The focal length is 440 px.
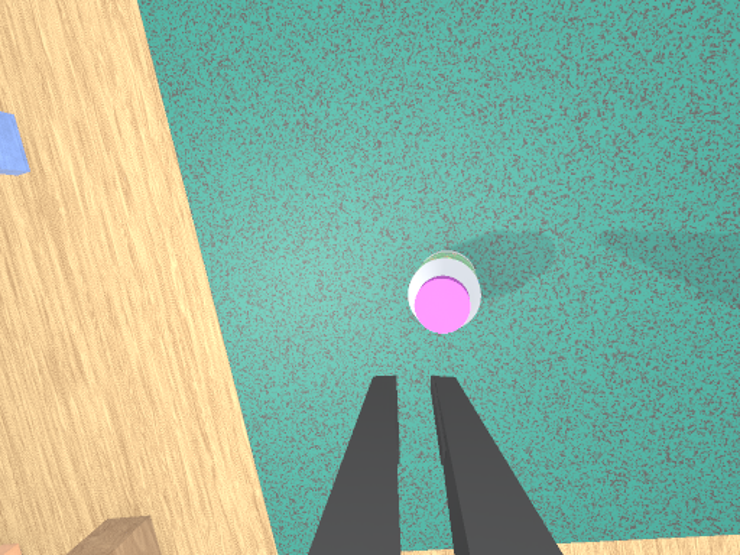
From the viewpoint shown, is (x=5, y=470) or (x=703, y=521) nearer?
(x=703, y=521)

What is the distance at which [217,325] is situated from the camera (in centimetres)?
139.6

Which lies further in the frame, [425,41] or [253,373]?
[253,373]

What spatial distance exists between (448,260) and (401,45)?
17.3 cm

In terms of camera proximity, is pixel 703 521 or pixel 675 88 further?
pixel 703 521

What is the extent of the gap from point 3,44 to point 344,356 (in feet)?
5.790

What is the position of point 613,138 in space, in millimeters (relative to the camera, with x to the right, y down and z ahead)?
(169, -97, 302)

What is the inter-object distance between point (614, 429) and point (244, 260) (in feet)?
1.052

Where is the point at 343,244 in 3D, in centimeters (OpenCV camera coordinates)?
(-2.1, -2.6, 35.1)

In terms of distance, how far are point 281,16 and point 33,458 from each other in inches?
77.03

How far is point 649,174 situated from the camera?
30.1 cm

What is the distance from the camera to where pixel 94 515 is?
160.4 centimetres

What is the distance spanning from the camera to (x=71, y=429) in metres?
1.571

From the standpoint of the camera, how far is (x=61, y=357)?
1.535 meters

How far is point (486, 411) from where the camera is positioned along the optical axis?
346 millimetres

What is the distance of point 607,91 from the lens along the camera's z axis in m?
0.299

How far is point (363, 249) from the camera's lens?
348mm
